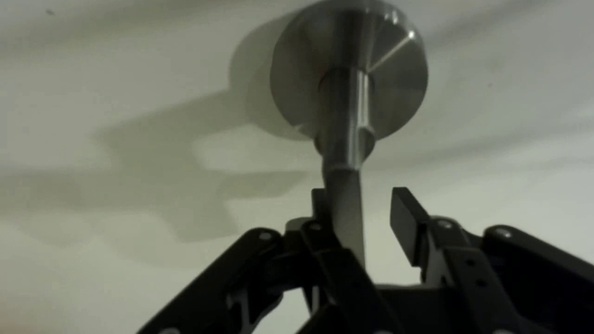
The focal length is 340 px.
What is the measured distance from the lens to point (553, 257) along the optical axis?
0.341ft

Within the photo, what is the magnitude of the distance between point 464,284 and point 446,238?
0.030m

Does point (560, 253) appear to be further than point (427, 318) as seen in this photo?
Yes

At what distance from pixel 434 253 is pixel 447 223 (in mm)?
21

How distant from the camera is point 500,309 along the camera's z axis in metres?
0.076

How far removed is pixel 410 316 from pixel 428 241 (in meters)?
0.040

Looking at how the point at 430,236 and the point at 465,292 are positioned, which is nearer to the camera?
the point at 465,292

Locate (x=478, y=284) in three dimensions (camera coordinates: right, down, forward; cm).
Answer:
(4.5, 2.9, 8.6)

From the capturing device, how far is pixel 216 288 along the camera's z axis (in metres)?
0.092

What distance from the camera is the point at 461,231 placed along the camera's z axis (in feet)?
0.401

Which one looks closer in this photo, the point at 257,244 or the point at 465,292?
the point at 465,292

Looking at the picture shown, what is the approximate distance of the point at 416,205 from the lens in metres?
0.144

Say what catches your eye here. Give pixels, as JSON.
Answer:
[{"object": "round silver rose", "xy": [395, 84]}, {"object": "brushed-silver lever handle", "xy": [342, 144]}]

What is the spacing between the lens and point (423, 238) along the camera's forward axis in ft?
0.424

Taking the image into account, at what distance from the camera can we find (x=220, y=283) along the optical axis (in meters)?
0.095

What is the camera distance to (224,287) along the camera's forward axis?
0.093 metres

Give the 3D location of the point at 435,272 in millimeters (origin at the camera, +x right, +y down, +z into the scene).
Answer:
(43, 33, 106)

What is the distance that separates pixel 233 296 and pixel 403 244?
86mm
